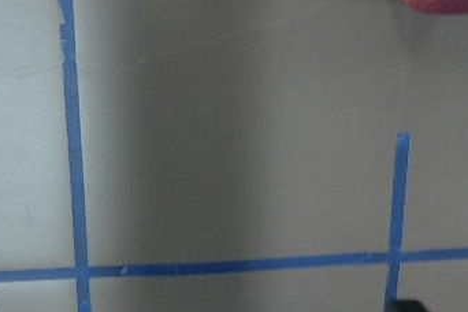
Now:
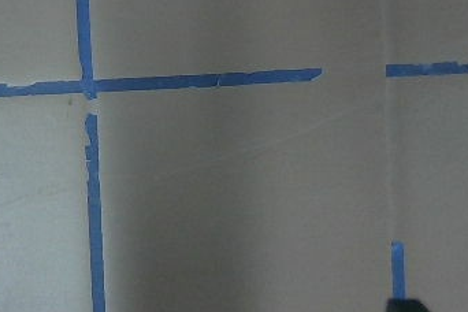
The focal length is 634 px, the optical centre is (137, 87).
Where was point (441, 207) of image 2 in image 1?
[457, 96]
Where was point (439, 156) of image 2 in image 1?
[464, 41]
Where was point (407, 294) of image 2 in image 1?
[407, 186]
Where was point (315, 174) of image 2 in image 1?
[320, 59]
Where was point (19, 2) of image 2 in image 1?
out of view
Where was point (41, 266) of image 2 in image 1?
[14, 152]
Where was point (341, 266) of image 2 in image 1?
[340, 156]
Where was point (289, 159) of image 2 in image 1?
[292, 41]
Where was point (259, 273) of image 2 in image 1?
[250, 162]
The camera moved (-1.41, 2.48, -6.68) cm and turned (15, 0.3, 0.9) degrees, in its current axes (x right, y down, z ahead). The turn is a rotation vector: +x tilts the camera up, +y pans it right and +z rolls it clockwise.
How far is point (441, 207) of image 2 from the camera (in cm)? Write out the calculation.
In image 1: (457, 96)
Lens distortion: small
Without the rotation = (457, 96) rotated by (-15, -0.3, -0.9) degrees = (466, 261)
Shift in y = 261 - 207 = 54 px
Pixels from centre = 261 - 87 = 174 px
Depth = (focal length * move down - pixels from centre * move ahead) / shift = (634 * 2.48 - 174 * (-6.68)) / 54 = (1572.32 - (-1162.32)) / 54 = 2734.64 / 54 = 50.6 cm
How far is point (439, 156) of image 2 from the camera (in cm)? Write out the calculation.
In image 1: (464, 41)
Lens distortion: small
Without the rotation = (464, 41) rotated by (-15, -0.3, -0.9) degrees = (465, 203)
Shift in y = 203 - 156 = 47 px
Pixels from centre = 203 - 87 = 116 px
Depth = (focal length * move down - pixels from centre * move ahead) / shift = (634 * 2.48 - 116 * (-6.68)) / 47 = (1572.32 - (-774.88)) / 47 = 2347.2 / 47 = 49.9 cm
